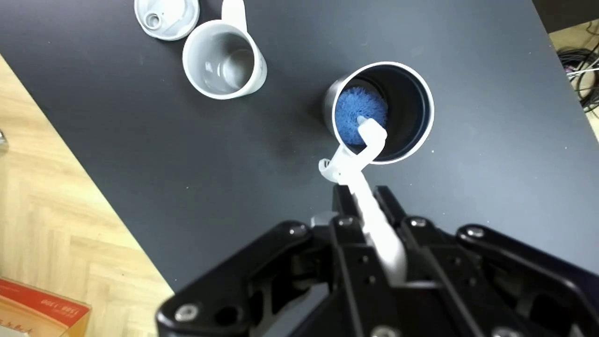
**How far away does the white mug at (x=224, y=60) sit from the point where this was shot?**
49.4 centimeters.

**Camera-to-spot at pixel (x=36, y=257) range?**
141.1 centimeters.

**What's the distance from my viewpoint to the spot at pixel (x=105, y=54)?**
51.2 centimeters.

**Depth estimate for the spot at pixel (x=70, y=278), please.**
142.6 centimeters.

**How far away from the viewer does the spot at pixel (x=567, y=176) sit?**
51.6 centimeters.

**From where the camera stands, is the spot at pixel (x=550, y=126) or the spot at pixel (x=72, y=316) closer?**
The spot at pixel (x=550, y=126).

